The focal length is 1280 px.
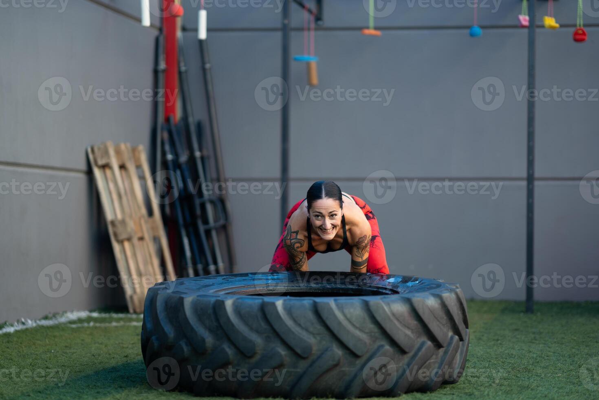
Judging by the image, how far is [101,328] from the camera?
7.59 metres

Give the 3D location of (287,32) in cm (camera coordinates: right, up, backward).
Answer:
(-9, 116, -888)

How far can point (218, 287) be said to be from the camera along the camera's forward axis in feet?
17.4

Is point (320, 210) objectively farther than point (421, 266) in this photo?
No

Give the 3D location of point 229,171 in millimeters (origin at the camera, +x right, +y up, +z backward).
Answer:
(-604, 247, -11031)

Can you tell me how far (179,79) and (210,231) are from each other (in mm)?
1344

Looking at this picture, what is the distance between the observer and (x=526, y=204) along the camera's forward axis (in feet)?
33.2

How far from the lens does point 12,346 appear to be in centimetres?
624

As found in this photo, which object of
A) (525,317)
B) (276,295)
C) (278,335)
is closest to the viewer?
(278,335)

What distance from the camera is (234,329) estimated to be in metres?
4.04

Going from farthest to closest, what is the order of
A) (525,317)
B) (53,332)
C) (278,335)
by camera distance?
1. (525,317)
2. (53,332)
3. (278,335)

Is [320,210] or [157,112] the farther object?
[157,112]

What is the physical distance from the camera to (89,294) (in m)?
9.03

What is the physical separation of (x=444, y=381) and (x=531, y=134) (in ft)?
15.3

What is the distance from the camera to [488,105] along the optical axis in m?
10.4

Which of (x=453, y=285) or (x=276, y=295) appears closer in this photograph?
(x=453, y=285)

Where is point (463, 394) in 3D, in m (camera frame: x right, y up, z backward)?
(0.56, -0.67, -4.41)

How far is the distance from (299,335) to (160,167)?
6.77 metres

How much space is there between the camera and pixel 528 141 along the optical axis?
9.01 m

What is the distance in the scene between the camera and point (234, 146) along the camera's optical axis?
1104cm

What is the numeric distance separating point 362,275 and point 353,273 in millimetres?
48

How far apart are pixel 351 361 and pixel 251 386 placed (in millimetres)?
330

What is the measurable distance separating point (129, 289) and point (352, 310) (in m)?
4.95
